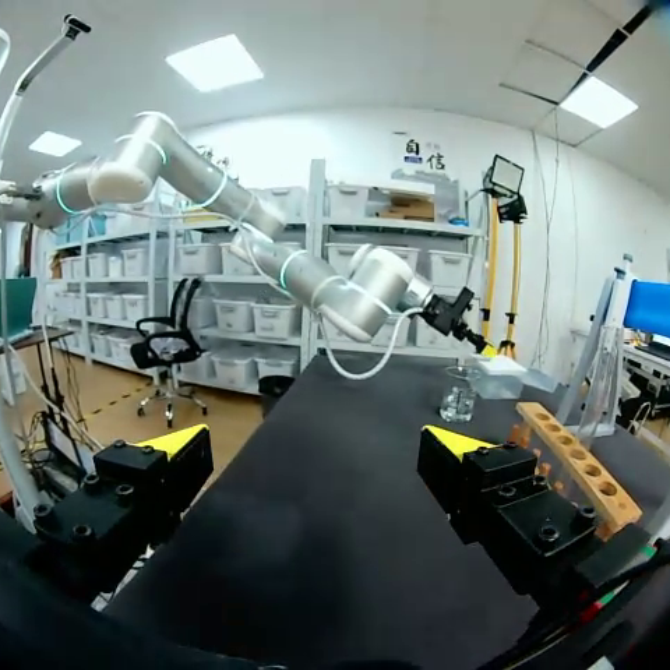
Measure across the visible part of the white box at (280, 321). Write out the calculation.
Actual span ≈ 29.9 cm
Endpoints: (254, 321), (298, 321)
Apparent span = 298 − 254 = 44 px
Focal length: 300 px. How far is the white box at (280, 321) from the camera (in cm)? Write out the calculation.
Distance = focal length × actual span / apparent span = 300 × 29.9 / 44 = 203.9 cm
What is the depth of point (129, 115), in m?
1.974
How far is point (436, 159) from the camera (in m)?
2.105
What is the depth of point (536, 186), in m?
1.921
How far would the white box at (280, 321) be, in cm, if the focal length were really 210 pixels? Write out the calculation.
Distance = focal length × actual span / apparent span = 210 × 29.9 / 44 = 142.7 cm
